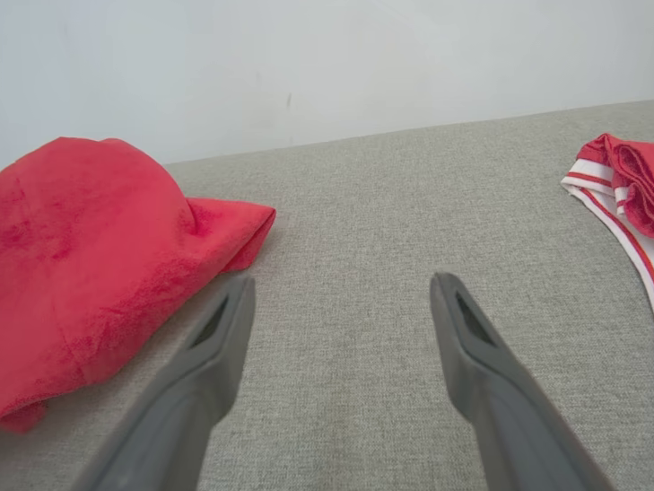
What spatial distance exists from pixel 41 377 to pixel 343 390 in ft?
0.423

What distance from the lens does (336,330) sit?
0.219 metres

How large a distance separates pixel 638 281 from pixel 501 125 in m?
0.235

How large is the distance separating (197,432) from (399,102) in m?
0.579

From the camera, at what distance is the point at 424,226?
27.4 cm

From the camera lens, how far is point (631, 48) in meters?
0.526

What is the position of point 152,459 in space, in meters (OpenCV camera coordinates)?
(-0.025, 0.031, 0.063)

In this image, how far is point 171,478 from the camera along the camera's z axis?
0.064 meters

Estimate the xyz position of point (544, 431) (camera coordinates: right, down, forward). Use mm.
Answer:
(33, 28, 63)

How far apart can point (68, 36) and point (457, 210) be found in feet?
1.902

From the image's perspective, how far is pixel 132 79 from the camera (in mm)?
622

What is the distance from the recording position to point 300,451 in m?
0.175

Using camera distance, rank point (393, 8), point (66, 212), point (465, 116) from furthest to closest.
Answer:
1. point (465, 116)
2. point (393, 8)
3. point (66, 212)

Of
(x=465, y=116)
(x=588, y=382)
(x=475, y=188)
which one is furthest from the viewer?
(x=465, y=116)

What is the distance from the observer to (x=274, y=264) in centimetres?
27.2

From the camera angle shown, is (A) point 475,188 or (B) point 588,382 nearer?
(B) point 588,382

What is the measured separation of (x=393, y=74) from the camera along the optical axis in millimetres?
579

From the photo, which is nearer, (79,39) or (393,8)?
(393,8)

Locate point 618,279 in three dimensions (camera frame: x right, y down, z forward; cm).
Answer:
(14.6, 1.7, 20.8)

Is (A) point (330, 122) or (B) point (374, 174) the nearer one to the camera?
(B) point (374, 174)

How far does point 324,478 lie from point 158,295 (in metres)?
0.119

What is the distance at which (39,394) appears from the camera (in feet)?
0.618

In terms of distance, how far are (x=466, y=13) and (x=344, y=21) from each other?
0.485 ft
